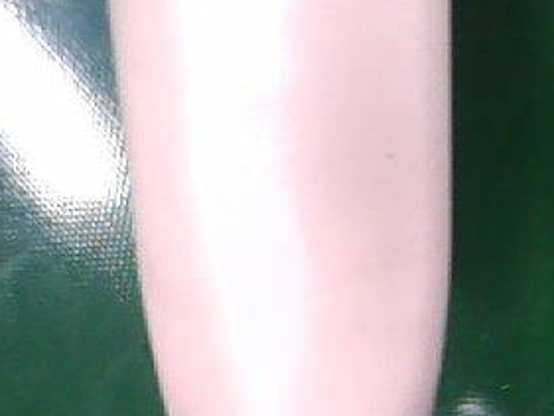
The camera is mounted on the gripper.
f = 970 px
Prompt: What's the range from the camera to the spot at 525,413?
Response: roughly 176 millimetres

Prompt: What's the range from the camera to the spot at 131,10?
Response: roughly 117 millimetres

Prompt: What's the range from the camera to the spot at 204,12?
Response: roughly 112 millimetres

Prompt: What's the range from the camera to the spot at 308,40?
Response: roughly 112 millimetres

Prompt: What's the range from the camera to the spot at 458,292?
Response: roughly 175 millimetres

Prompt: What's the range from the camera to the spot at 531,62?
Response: roughly 171 millimetres

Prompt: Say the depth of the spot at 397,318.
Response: roughly 116 millimetres

